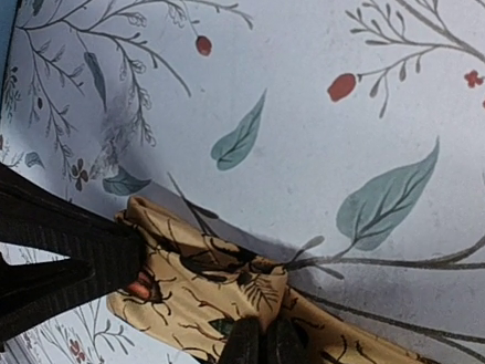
### Please say if the fabric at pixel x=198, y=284 is on the left or right of the tool. Tell me briefly.
Left, as far as I can tell.

### how far ahead along the gripper direction is the fabric
(Unit: cm) Tell me briefly.
Estimated 1.1 cm.

